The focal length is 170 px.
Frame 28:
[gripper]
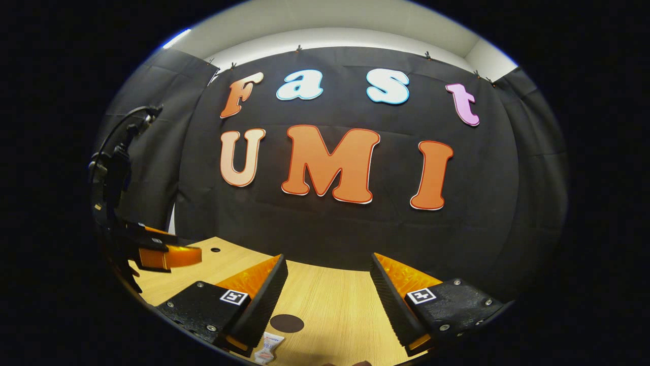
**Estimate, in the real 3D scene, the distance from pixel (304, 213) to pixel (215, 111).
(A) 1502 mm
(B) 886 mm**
(B)

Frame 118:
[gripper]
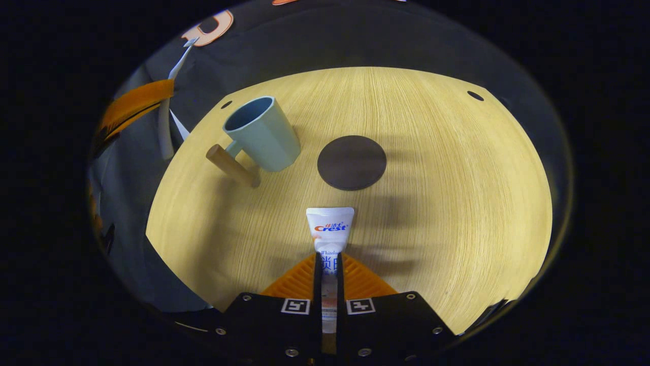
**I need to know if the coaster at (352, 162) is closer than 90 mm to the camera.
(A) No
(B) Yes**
(A)

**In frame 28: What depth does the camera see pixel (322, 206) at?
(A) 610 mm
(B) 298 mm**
(A)

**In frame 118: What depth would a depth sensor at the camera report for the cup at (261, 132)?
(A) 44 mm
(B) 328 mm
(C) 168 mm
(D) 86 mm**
(C)

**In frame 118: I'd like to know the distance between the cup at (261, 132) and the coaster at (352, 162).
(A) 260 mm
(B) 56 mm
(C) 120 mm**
(C)

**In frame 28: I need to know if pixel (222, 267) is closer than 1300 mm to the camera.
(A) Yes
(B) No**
(A)

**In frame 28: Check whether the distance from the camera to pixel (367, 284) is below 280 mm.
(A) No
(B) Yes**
(A)

